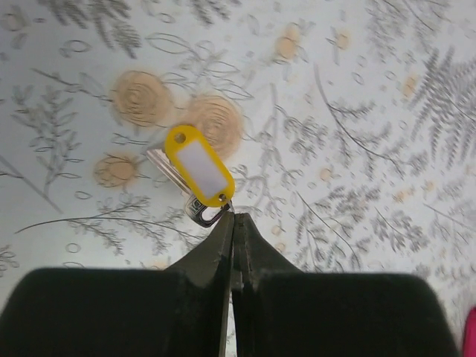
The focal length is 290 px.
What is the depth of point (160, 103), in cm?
14.8
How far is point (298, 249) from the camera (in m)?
0.226
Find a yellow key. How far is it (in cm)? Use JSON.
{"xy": [209, 178], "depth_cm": 14.7}
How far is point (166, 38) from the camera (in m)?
0.140
